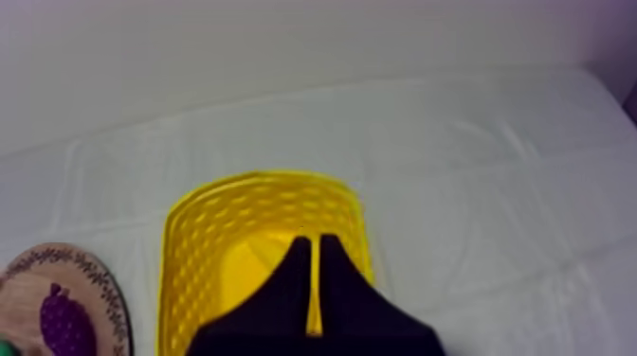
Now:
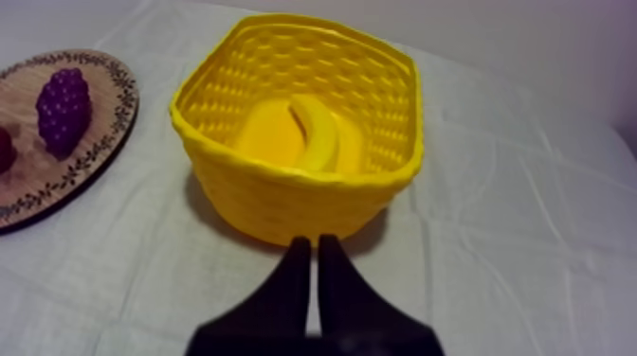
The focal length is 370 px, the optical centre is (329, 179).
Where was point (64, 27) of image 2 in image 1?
[18, 211]
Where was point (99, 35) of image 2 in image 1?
[51, 212]
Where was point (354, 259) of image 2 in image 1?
out of view
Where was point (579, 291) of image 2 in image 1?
[573, 315]
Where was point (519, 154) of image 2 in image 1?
[492, 179]
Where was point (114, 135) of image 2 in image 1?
[121, 344]
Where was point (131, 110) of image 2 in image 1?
[120, 310]
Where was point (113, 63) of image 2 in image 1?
[79, 255]
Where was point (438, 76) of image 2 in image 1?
[386, 111]
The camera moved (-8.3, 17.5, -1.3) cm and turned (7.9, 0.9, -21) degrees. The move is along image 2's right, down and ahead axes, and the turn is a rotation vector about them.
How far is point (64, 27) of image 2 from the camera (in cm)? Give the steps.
Same point in image 1: (18, 211)
Lens distortion: too large to triangulate
Estimated depth ~ 46.1 cm
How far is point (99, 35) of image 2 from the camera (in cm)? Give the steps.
Same point in image 1: (51, 212)
Lens distortion: too large to triangulate
Estimated depth ~ 45.9 cm
